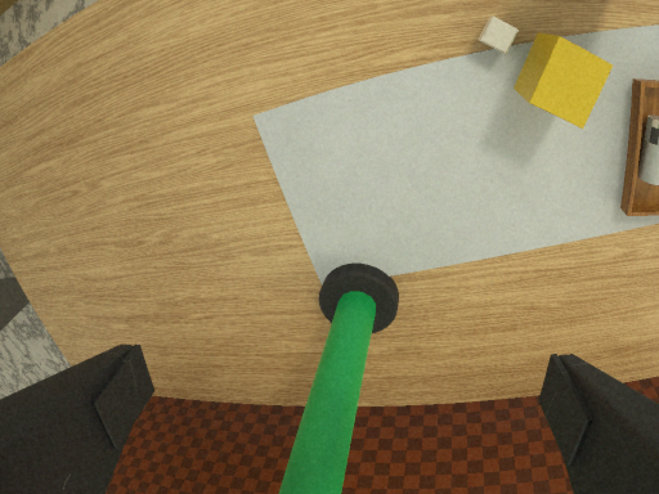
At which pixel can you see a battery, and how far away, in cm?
(658, 149), 29.0 cm

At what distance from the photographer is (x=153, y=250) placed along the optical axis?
528 millimetres

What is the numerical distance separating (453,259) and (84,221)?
1.620 ft

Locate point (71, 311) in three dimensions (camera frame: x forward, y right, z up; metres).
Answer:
(0.656, -0.462, -0.115)

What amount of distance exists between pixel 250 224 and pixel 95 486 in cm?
40.2

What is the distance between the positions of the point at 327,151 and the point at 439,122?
111mm

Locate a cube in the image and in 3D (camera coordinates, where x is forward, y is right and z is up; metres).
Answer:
[498,35], at (0.292, 0.132, 0.171)

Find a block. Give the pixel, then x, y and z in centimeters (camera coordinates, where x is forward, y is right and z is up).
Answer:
[563, 79], at (25.8, 16.8, 12.3)

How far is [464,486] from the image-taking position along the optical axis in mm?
508

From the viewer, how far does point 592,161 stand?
1.130 feet

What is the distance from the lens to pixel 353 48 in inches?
13.78

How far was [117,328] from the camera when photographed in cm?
63.9

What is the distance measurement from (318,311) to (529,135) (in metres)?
0.315

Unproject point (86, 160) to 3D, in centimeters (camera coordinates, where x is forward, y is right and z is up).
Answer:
(48.0, -31.6, 10.9)

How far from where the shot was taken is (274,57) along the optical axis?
0.370 metres

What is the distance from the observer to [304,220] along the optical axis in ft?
1.479

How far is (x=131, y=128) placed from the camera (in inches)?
17.41
